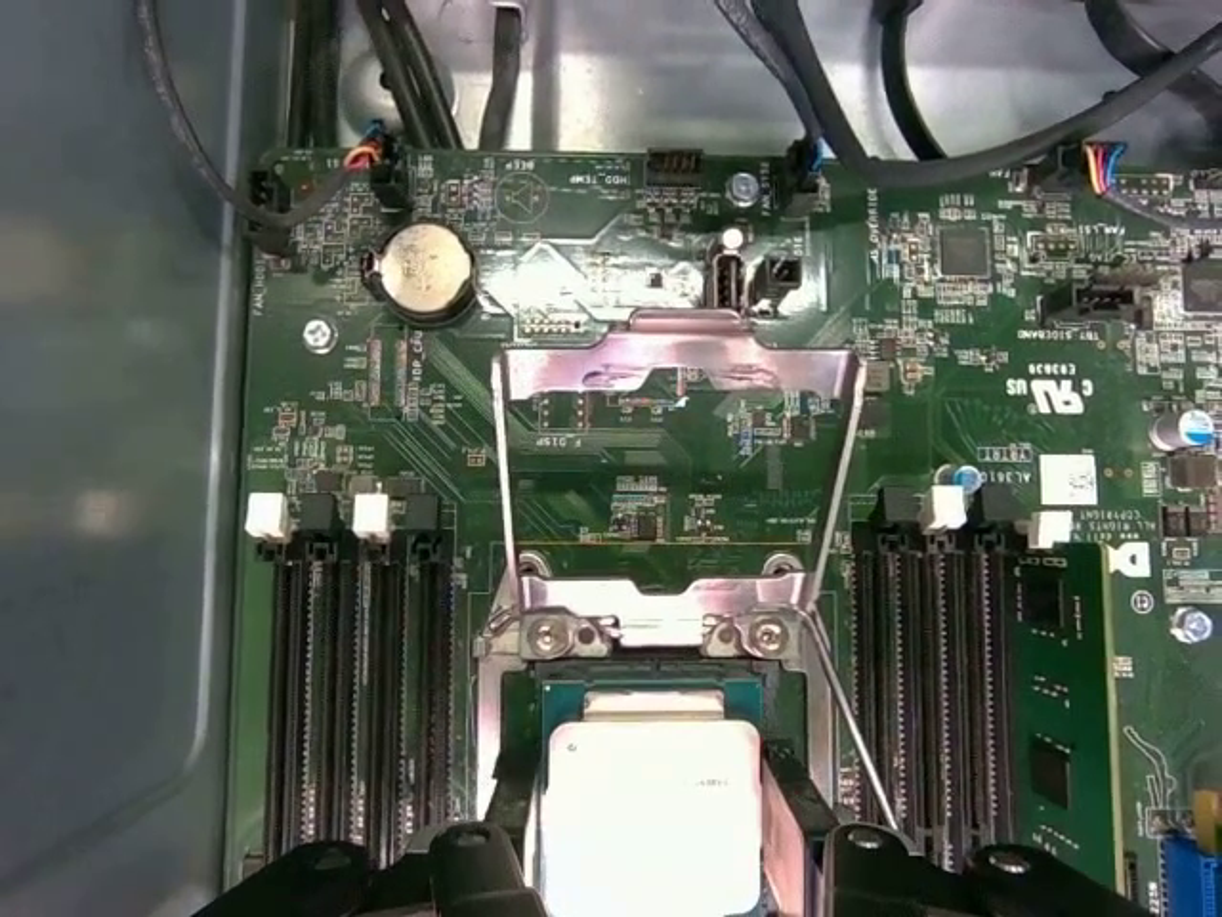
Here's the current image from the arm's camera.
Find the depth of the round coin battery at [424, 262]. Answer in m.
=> I'd say 0.165 m.
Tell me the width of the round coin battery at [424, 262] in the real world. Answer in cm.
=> 2.2 cm wide.
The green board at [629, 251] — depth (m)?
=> Approximately 0.172 m.
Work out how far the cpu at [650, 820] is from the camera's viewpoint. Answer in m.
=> Looks like 0.142 m.
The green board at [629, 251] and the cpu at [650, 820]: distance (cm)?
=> I'd say 11.9 cm.
